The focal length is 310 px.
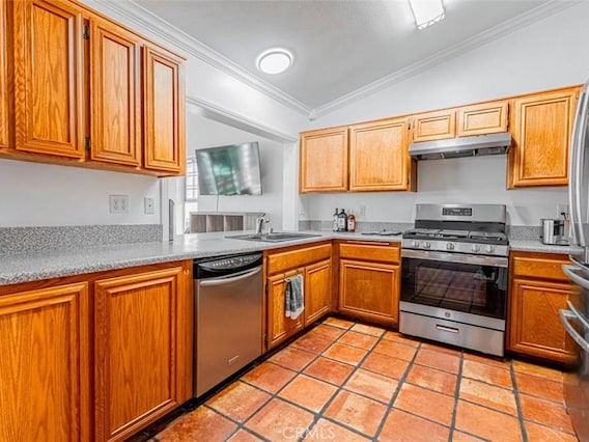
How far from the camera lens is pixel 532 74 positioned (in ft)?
9.27

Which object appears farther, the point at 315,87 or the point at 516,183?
the point at 315,87

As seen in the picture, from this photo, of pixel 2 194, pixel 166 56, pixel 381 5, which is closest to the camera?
pixel 2 194

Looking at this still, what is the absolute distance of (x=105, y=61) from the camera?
1.57 metres

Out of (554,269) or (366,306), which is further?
(366,306)

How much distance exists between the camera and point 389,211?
356 centimetres

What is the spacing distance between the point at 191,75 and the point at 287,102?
1.33 metres

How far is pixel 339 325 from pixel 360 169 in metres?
1.62

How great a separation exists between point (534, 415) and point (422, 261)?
1.22m

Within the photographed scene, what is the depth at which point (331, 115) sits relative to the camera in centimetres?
381

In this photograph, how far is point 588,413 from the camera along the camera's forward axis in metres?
1.43

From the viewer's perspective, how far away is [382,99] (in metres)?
3.50

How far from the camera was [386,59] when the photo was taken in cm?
301

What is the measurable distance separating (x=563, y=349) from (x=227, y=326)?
2.34 meters

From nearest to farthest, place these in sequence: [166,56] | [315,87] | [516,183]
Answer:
[166,56] < [516,183] < [315,87]

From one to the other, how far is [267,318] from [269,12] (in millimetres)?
2151

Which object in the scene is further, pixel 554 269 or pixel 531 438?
pixel 554 269

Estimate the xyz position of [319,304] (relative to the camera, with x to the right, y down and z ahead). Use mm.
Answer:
(239, 801, 3002)

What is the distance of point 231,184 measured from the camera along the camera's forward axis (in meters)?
4.05

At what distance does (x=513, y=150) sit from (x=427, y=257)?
1144 millimetres

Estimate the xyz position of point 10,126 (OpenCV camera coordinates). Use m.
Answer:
(-1.20, -0.40, 1.27)

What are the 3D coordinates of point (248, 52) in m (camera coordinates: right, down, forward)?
(-0.38, -1.37, 2.52)

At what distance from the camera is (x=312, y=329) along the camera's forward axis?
2959 millimetres
